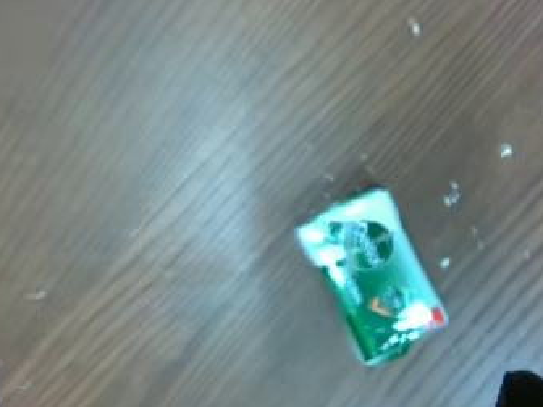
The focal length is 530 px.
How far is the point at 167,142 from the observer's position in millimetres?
331

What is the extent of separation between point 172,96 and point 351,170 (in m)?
0.121

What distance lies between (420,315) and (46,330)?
242mm

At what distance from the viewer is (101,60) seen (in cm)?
32.9

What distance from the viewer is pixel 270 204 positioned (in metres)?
0.331

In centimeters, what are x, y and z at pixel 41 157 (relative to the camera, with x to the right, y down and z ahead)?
(-15.1, -3.0, 33.5)

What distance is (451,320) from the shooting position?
331mm

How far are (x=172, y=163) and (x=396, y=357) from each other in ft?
0.607

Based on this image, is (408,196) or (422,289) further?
(408,196)

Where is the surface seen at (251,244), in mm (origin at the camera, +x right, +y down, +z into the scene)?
(-13, 26, 333)

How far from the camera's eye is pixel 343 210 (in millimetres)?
302

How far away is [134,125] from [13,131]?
0.271ft

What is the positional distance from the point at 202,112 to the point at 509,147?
18.7 centimetres

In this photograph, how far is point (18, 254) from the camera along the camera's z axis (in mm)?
341

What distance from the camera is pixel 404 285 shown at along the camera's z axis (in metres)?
0.303

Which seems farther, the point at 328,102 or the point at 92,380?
the point at 92,380

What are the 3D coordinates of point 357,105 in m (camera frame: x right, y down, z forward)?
(0.052, -0.059, 0.323)

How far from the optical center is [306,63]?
12.72 inches

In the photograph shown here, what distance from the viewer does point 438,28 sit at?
0.318 meters

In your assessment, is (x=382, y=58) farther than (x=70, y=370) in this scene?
No

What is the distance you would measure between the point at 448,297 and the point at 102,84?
0.837 feet
